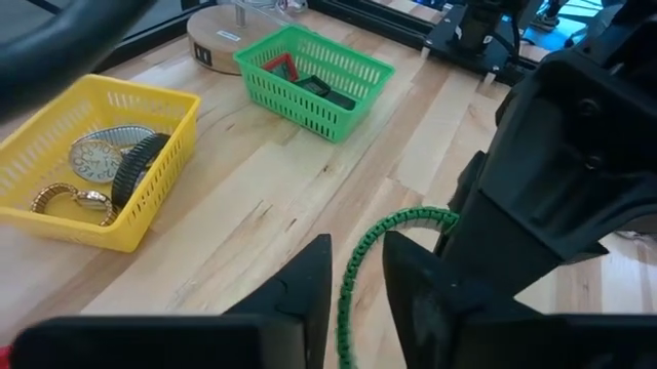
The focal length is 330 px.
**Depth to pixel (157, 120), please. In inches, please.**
12.7 in

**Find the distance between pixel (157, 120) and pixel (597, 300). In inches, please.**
17.3 in

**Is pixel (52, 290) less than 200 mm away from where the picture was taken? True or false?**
false

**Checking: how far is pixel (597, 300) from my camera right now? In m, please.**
0.293 m

